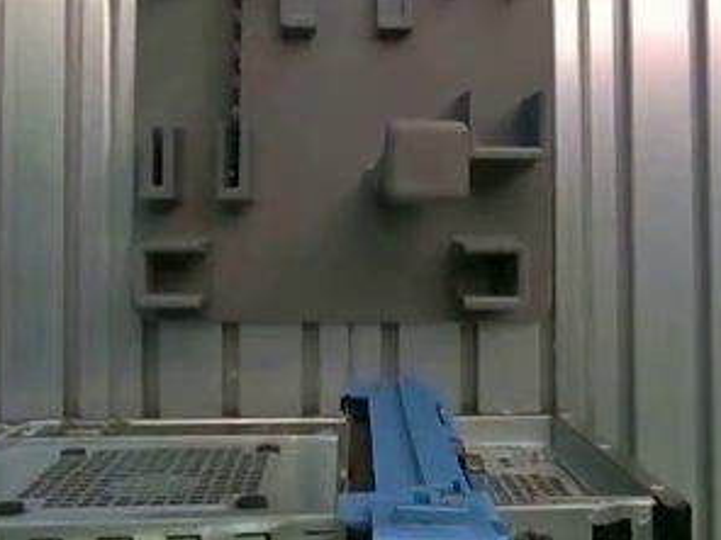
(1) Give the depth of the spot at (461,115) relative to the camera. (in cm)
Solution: Approximately 46.6 centimeters.
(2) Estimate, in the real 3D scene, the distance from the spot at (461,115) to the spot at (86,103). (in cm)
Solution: I'd say 18.6 centimeters.
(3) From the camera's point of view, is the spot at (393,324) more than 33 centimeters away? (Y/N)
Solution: Y
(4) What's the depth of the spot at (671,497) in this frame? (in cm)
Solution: 32.7 centimeters.
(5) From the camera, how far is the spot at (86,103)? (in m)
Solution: The spot at (86,103) sits about 0.474 meters away.
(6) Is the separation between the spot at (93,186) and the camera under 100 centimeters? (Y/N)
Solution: Y
